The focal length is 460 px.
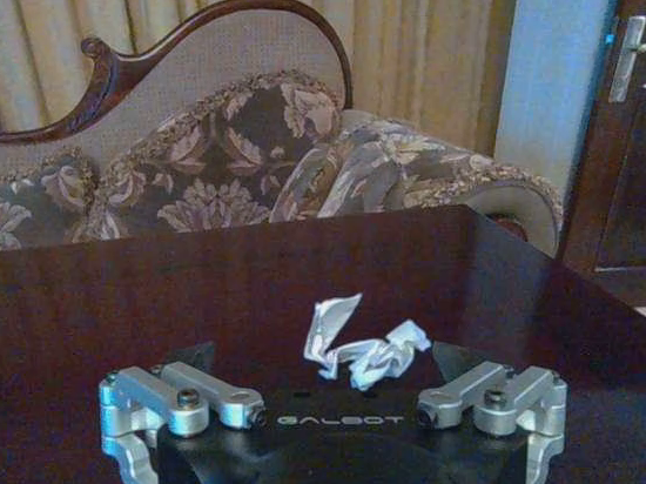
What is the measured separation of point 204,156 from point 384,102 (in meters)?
1.255

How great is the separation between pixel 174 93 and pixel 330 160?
25.11 inches

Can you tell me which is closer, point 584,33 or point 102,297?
point 102,297

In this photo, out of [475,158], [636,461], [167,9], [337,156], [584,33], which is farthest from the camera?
[167,9]

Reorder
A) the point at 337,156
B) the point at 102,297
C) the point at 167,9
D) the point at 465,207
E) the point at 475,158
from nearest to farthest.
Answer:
1. the point at 102,297
2. the point at 465,207
3. the point at 475,158
4. the point at 337,156
5. the point at 167,9

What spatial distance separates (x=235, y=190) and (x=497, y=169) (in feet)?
2.314

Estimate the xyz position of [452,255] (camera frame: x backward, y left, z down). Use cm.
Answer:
(-38.1, -10.6, 1.1)

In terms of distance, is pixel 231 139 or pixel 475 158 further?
pixel 231 139

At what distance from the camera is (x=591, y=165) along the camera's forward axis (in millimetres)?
1547

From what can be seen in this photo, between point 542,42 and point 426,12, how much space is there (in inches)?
23.69

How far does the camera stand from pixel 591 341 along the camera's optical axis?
0.279 metres

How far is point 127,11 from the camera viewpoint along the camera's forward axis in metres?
1.749

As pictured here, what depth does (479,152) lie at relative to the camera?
2442 millimetres

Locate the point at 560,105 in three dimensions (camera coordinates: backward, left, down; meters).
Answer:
(-1.643, -0.834, -0.481)

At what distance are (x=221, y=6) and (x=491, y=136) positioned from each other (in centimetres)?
158.0

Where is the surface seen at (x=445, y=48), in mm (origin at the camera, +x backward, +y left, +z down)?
(-2210, -583, -921)

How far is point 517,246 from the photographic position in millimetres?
396

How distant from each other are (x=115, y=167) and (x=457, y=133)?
5.722 feet

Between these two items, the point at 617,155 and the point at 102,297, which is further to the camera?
the point at 617,155

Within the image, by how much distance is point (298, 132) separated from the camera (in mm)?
1301

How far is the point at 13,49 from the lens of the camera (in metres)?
1.700

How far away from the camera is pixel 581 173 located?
5.143ft

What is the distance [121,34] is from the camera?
1.765 m
